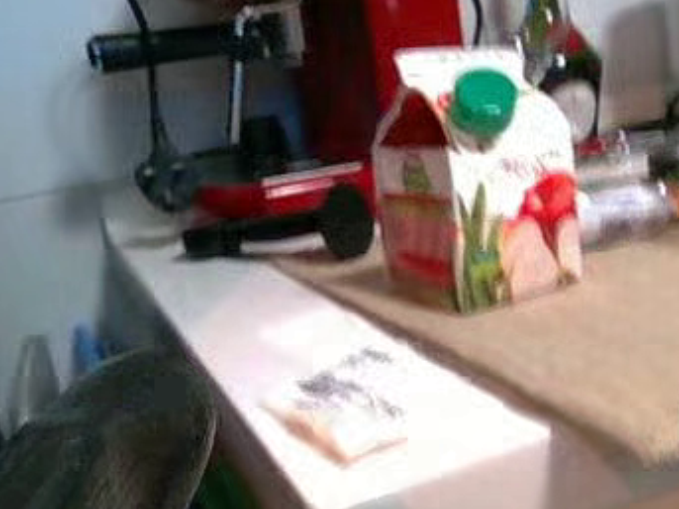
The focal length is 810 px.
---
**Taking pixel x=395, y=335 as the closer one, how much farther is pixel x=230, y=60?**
approx. 0.259m

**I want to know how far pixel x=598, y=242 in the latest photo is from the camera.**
approx. 0.404m

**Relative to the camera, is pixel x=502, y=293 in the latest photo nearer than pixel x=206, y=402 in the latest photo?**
nope

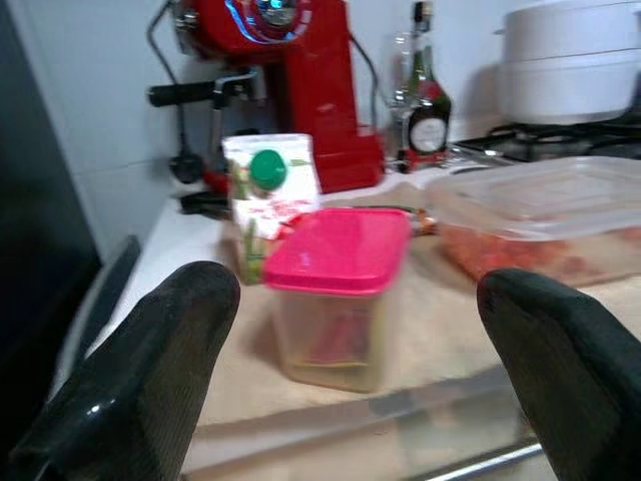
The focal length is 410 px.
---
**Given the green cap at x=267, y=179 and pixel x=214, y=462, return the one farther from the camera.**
the green cap at x=267, y=179

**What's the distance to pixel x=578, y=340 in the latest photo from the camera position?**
approx. 0.066m

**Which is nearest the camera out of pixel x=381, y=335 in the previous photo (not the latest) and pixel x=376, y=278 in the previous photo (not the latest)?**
pixel x=381, y=335 in the previous photo (not the latest)

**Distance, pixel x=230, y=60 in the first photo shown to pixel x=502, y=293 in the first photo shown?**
approx. 0.326m

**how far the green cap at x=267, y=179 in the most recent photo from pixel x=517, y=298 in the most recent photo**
approx. 0.228m

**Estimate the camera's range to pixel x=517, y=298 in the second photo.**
approx. 0.085m

